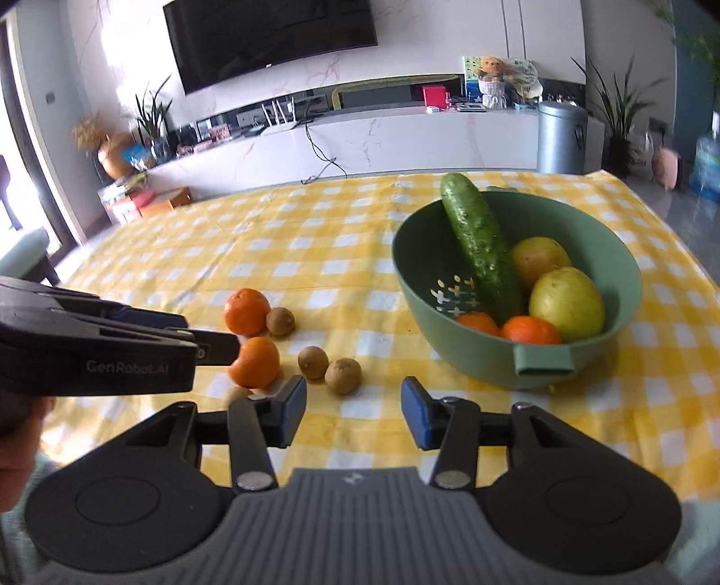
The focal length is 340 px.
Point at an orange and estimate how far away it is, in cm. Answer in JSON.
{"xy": [256, 366], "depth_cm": 24.6}
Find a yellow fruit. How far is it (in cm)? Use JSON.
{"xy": [566, 297], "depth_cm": 20.0}
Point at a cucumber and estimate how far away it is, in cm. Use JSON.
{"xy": [476, 228], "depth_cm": 24.9}
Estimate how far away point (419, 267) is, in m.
0.283
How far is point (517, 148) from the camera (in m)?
1.455
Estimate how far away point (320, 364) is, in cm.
25.8
